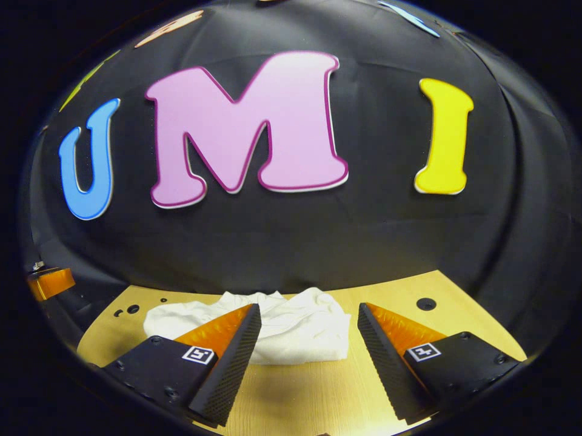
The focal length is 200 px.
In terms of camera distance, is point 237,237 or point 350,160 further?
point 237,237

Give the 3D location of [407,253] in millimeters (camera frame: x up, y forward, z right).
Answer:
(-102, 427, 296)

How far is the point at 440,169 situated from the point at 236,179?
420 millimetres

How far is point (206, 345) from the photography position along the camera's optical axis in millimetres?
74

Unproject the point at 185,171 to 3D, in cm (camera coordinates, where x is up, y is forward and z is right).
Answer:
(9.3, 29.8, -18.5)

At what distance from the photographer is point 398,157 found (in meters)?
0.32

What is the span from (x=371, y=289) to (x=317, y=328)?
0.20 m

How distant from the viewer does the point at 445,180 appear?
33.2 centimetres

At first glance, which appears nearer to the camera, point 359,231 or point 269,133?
point 269,133

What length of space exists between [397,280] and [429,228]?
0.653ft

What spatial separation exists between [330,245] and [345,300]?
7.28 inches

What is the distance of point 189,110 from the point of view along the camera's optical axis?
250 mm

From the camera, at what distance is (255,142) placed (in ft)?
0.95

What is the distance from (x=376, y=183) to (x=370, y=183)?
0.043 feet

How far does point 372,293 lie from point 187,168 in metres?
0.54

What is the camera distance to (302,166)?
31.6 centimetres

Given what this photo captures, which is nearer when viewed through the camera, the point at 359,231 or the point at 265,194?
the point at 265,194

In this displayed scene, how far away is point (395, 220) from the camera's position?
378mm

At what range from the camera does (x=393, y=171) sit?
328mm

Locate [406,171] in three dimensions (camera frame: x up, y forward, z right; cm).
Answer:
(10.8, 32.7, 22.7)

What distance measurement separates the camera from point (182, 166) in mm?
294

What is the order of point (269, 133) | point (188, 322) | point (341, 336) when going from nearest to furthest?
1. point (269, 133)
2. point (341, 336)
3. point (188, 322)

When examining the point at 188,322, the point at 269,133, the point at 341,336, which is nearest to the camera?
the point at 269,133
